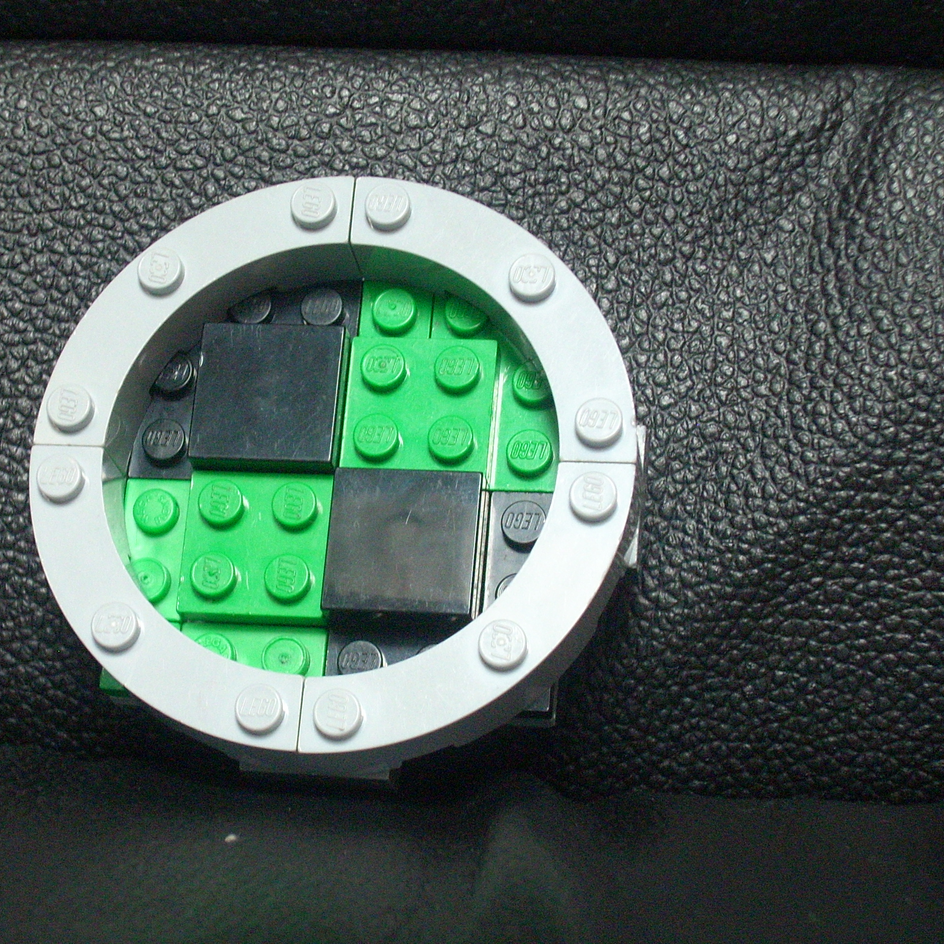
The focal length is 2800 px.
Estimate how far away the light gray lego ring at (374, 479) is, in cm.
29.8
